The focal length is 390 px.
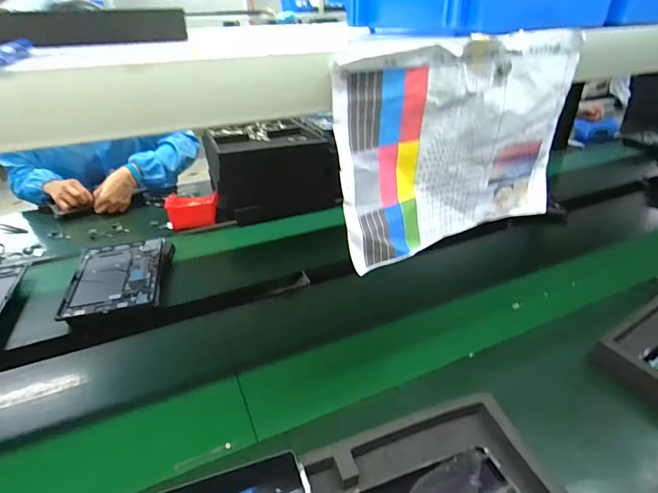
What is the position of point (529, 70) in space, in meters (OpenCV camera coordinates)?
(0.204, -0.179, 0.401)

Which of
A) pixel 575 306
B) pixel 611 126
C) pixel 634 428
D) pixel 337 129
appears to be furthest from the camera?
pixel 611 126

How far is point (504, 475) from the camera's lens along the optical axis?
46.2 centimetres

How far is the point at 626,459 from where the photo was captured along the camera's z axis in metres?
0.546

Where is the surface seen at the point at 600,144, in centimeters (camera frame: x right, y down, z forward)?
(109.5, -41.0, 158.6)

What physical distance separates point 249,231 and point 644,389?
0.843 m

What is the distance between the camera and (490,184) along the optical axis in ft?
1.538

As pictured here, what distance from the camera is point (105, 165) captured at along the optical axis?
4.128 feet

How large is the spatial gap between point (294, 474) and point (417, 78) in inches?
16.79

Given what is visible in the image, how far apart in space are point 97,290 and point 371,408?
594 mm

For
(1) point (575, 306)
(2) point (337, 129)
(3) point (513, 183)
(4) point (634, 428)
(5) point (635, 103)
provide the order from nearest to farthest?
1. (2) point (337, 129)
2. (3) point (513, 183)
3. (4) point (634, 428)
4. (1) point (575, 306)
5. (5) point (635, 103)

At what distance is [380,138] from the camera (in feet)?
1.224

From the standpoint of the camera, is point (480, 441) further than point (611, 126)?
No

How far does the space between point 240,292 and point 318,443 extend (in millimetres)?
434

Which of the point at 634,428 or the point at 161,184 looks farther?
the point at 161,184

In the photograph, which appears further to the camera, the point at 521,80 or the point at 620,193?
the point at 620,193

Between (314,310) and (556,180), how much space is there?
1.344 meters

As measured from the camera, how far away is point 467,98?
38.4cm

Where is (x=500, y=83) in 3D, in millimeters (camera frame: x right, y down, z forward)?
(170, -162, 391)

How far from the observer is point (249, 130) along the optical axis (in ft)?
4.225

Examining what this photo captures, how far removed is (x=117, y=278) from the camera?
32.96 inches

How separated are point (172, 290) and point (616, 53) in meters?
0.836

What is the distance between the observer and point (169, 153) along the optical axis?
1.231m
